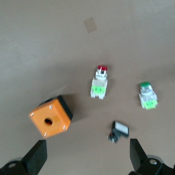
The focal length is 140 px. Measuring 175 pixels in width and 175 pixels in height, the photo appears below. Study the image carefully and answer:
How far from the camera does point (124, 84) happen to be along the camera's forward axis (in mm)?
362

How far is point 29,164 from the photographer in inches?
4.62

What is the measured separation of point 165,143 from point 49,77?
1.279ft

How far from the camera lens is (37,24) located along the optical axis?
0.343 meters

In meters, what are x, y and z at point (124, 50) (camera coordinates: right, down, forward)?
(0.088, -0.090, 0.334)

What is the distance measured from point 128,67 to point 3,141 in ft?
1.524

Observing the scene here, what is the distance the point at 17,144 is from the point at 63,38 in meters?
0.379

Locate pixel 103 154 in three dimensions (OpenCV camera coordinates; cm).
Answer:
(5.0, 21.7, 44.9)

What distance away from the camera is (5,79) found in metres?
0.405

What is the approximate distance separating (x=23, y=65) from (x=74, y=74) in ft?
0.443

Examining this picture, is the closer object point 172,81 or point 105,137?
point 172,81

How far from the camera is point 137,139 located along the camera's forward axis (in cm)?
41.3

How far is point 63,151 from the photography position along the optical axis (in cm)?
46.5

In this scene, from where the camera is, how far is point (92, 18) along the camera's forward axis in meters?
0.322

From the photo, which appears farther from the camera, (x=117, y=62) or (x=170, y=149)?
(x=170, y=149)

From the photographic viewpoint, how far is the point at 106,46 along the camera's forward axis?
33.7 cm

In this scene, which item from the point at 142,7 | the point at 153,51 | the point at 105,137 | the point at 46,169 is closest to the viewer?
the point at 142,7

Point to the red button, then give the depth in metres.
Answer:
(99, 82), 0.345 metres
